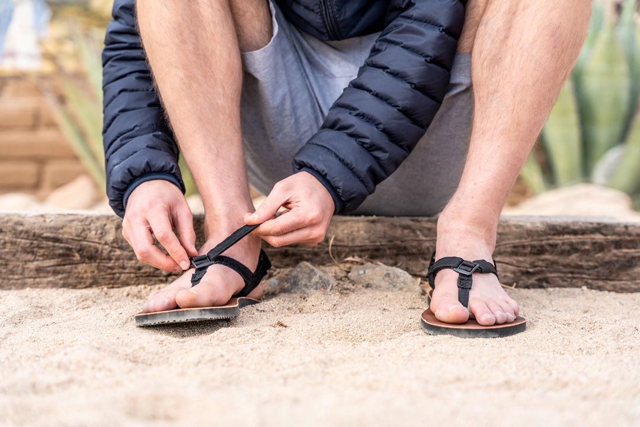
**Question:** Determine the physical width of the black sandal at <198, 276>.
A: 5.0 cm B: 8.7 cm
**Answer:** B

**Question:** How long would the rock at <383, 278> be if I held it up to a ruler?
A: 9.6 cm B: 5.3 cm
**Answer:** A

